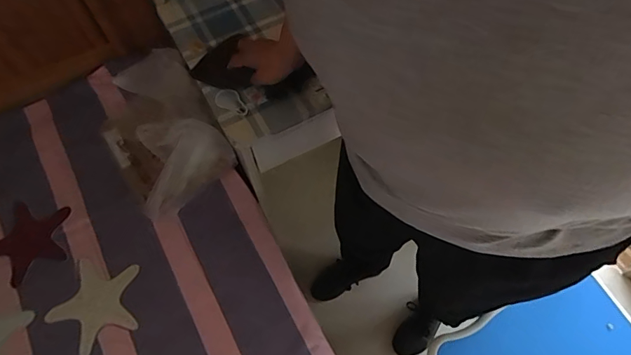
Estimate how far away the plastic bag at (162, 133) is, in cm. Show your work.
Edges: (127, 67), (197, 195)
Real span ≈ 30.2 cm
Span in the image = √((197 − 127)² + (195 − 67)²) = 146 px
Focal length ≈ 420 px
Depth = focal length × real span / span in the image = 420 × 30.2 / 146 = 86.9 cm
